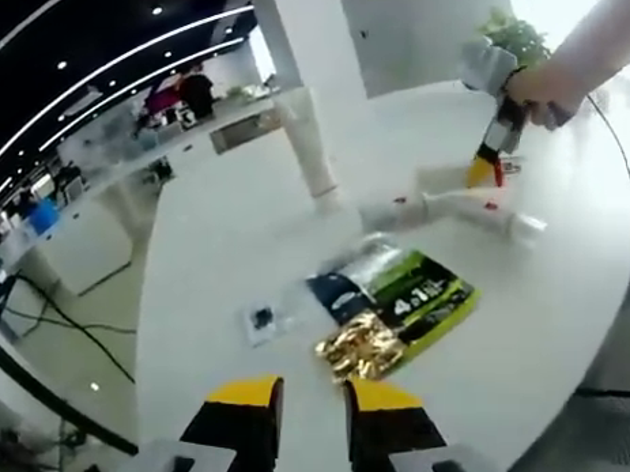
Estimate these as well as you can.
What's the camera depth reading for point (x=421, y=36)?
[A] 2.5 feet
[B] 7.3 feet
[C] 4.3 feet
B

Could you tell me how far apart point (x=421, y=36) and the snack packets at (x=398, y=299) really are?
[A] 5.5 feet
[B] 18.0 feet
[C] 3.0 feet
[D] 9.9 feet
D

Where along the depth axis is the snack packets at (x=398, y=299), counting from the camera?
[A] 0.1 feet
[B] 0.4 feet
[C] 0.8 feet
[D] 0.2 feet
C

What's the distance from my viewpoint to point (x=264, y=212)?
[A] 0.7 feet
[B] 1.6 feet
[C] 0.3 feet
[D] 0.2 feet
B

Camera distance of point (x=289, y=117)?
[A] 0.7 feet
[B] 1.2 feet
B

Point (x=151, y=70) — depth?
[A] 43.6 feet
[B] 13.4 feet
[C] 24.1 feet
B

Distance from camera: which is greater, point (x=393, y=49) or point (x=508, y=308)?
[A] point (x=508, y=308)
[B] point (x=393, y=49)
B

